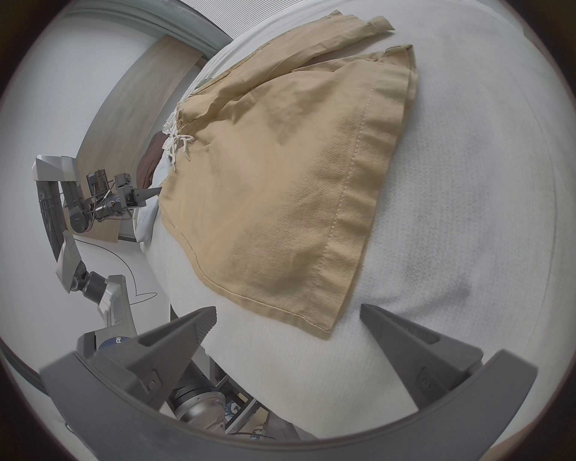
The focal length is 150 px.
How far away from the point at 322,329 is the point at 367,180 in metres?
0.089

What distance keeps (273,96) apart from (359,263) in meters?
0.173

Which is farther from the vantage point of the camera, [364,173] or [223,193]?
[223,193]

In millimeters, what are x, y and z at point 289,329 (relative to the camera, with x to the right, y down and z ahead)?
(2, 68, 98)

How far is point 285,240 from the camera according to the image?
0.307 feet

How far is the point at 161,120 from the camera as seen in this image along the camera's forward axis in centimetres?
70.0

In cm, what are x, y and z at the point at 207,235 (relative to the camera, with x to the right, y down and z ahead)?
(-9.8, 0.5, 17.8)

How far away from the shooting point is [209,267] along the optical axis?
152 millimetres

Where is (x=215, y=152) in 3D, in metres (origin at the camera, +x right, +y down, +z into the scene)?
(-0.101, -0.111, 0.192)

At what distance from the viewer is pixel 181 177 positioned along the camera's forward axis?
277mm

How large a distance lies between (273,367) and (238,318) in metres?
0.052

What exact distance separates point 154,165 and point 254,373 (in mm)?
619

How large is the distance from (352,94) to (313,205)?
0.081 metres

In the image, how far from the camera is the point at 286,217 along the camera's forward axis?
94 mm

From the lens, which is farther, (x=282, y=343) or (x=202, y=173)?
(x=202, y=173)

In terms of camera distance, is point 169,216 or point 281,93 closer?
point 281,93

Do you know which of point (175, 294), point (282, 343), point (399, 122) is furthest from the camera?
point (175, 294)

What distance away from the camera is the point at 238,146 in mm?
171

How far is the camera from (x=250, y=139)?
0.161 metres

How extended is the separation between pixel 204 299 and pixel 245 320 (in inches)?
2.98

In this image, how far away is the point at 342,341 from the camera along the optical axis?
0.253ft

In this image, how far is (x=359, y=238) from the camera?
7.9 cm

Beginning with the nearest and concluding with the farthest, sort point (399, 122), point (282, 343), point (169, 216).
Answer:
point (399, 122) < point (282, 343) < point (169, 216)
